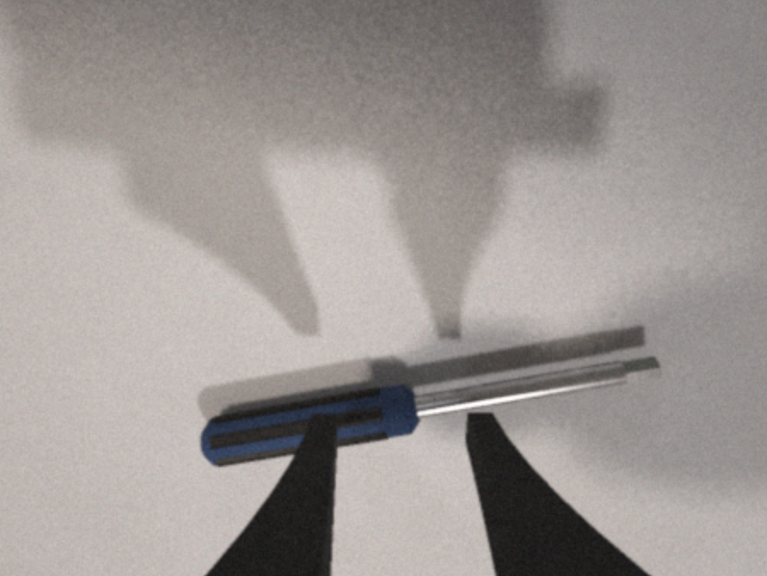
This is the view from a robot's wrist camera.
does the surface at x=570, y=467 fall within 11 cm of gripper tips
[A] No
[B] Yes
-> B
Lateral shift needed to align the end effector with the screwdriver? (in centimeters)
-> Left by 0.1 cm
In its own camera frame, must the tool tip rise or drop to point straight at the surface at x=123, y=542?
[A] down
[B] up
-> A
